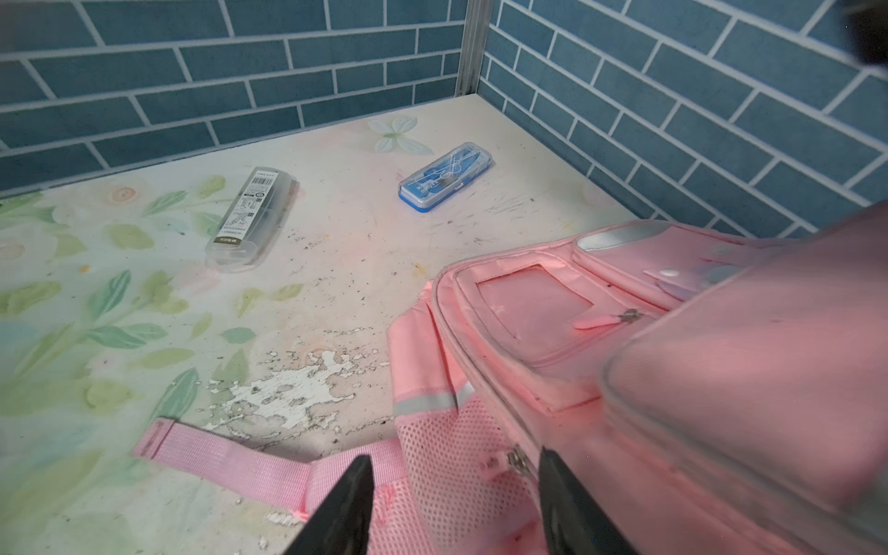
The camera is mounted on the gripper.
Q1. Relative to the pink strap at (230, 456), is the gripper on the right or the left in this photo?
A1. right

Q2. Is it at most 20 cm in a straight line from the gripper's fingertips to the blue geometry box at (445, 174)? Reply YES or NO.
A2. NO

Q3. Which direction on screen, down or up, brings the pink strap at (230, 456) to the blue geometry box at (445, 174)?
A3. up

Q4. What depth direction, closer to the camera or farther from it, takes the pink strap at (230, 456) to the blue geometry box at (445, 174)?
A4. farther

